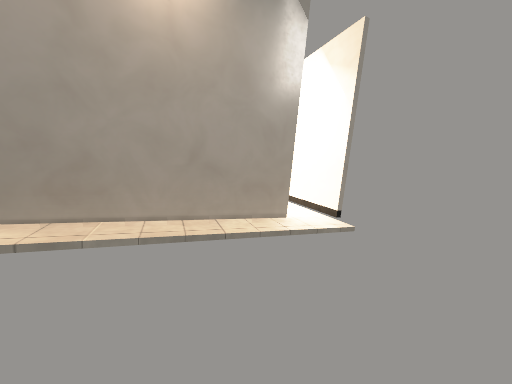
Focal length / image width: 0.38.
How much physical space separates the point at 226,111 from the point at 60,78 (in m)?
1.162

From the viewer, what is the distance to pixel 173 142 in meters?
1.738

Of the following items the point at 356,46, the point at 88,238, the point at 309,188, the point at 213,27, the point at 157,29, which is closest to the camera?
the point at 88,238

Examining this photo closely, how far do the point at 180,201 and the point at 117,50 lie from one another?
121.1cm

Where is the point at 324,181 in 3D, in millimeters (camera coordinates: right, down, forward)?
(908, -139, 2734)

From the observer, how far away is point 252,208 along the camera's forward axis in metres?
2.121

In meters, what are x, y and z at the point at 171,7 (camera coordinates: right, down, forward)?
(-0.650, -1.419, 1.586)

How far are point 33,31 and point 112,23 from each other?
1.518 feet

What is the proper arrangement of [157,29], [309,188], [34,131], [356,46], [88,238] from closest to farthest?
[88,238]
[34,131]
[157,29]
[356,46]
[309,188]

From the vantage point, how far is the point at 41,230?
1362mm

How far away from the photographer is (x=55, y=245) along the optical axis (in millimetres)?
1215

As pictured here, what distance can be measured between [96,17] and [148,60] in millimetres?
377

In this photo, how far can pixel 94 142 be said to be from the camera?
5.023ft

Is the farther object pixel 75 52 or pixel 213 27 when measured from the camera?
pixel 213 27

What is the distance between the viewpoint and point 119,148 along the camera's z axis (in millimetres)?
1597

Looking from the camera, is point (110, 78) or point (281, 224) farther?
point (281, 224)

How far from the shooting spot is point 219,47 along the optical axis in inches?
69.39

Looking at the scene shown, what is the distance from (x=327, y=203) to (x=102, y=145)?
2.416 m

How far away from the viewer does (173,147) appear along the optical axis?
1.744 m

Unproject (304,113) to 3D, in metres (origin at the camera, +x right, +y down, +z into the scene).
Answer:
(0.749, -1.212, 3.182)

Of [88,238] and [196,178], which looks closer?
[88,238]

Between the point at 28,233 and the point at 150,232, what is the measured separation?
0.696 m

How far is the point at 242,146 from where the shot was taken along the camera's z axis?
6.487 feet
